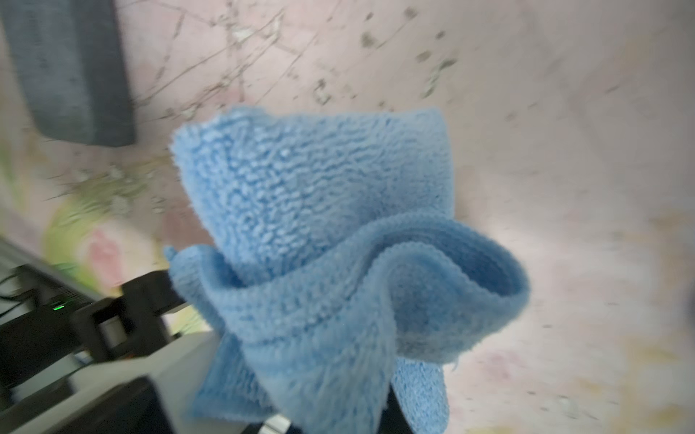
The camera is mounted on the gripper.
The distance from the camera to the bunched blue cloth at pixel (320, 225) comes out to 2.3 inches.
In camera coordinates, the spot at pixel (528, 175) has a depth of 5.3 inches.
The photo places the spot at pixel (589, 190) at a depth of 5.1 inches.
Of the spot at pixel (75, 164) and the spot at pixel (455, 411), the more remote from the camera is the spot at pixel (75, 164).
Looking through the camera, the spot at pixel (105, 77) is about 7.0 inches away.
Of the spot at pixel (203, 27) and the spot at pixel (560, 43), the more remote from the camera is the spot at pixel (203, 27).
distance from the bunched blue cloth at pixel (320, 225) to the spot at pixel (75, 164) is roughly 12.4 inches
